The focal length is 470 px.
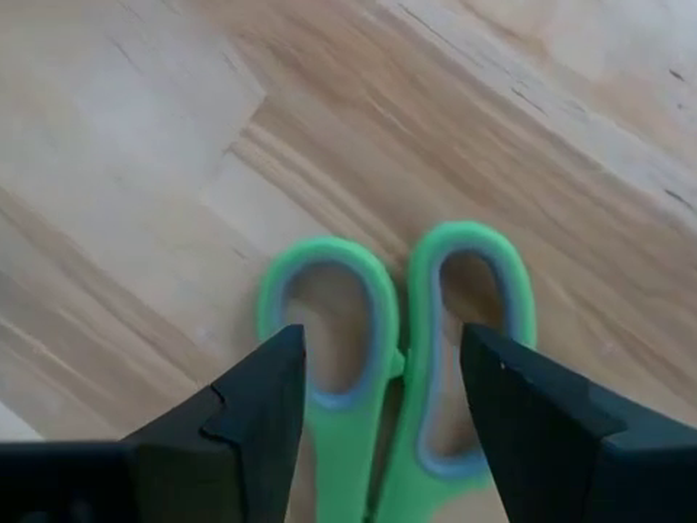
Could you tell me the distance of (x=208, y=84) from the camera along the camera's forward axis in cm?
14.3

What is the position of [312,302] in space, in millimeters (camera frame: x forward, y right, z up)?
(138, -10, -12)

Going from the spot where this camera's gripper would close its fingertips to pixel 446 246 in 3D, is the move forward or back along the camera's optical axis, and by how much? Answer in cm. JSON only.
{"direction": "forward", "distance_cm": 2.1}

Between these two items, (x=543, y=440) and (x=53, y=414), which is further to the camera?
(x=53, y=414)

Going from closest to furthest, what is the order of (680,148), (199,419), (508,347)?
1. (199,419)
2. (508,347)
3. (680,148)

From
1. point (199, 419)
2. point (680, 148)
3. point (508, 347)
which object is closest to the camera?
point (199, 419)

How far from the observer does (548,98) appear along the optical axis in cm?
13.4

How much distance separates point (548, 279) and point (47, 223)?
0.153 metres

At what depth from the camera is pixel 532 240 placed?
0.133m

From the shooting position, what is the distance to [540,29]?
0.134 metres

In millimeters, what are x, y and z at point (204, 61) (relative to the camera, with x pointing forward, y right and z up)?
(143, -44, 61)

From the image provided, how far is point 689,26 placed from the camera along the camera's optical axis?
131 mm

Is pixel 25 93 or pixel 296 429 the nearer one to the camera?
pixel 296 429

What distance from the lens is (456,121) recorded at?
13.6 centimetres

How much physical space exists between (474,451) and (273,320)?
0.069m

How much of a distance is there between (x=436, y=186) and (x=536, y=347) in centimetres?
5.4

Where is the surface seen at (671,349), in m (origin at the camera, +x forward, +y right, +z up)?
(0.129, 0.089, -0.024)

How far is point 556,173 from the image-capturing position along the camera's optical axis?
133mm

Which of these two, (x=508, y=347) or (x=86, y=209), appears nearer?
(x=508, y=347)

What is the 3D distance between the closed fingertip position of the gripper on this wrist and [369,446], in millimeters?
42

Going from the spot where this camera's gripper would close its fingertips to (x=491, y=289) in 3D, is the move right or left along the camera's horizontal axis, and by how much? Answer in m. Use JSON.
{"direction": "right", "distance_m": 0.031}

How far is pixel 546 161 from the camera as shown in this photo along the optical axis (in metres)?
0.133

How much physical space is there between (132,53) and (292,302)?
92 mm

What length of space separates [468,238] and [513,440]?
0.203ft

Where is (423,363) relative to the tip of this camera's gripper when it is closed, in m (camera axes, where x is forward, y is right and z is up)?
(0.024, 0.011, -0.010)

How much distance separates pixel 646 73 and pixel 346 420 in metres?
0.130

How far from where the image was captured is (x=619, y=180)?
13.1 centimetres
